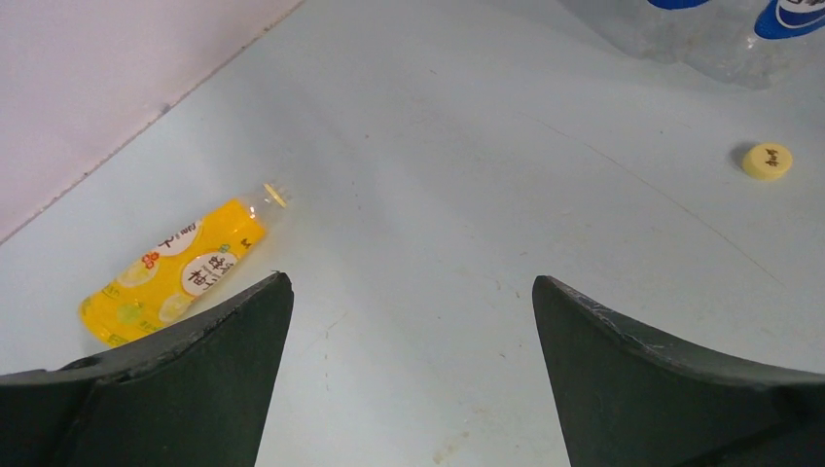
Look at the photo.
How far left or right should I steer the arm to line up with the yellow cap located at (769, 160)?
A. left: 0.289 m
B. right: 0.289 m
B
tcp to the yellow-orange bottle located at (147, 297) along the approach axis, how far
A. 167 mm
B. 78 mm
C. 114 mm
C
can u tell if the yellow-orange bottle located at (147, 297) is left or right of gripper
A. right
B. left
B
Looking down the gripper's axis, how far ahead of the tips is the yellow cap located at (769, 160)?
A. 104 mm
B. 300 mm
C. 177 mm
C
